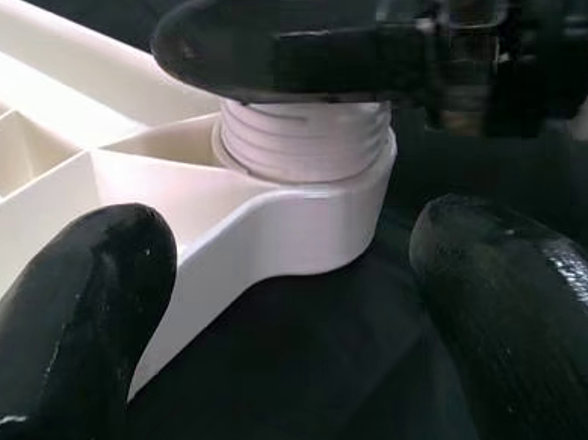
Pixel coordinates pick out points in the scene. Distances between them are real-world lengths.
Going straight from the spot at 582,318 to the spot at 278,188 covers 11.3 cm.
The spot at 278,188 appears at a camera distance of 17.3 cm.
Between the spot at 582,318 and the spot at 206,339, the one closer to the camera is the spot at 582,318.
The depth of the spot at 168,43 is 14.1 cm.
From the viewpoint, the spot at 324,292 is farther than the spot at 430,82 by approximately 6.8 cm.
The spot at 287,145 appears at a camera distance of 16.5 cm.
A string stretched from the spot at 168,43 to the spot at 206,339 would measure 8.3 cm.
